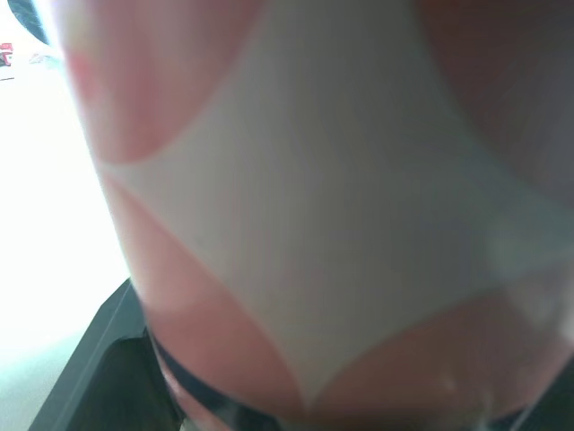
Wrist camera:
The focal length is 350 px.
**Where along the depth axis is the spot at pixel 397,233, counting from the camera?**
5.0 centimeters.

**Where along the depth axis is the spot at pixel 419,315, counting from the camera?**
5.5 centimeters.

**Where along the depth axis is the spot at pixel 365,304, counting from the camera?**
5.5 centimeters.

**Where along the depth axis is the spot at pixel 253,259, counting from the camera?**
5.4 centimeters.

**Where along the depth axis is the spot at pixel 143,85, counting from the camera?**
5.0 centimeters.

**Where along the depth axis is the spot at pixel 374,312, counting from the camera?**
5.5 centimeters.

